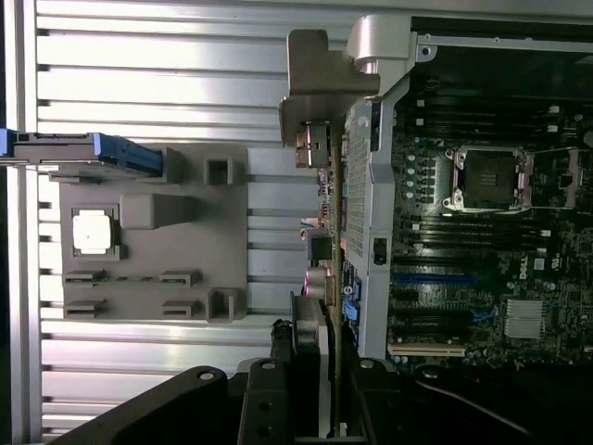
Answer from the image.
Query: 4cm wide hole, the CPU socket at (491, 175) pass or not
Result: No.
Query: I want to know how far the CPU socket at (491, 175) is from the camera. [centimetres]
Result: 41
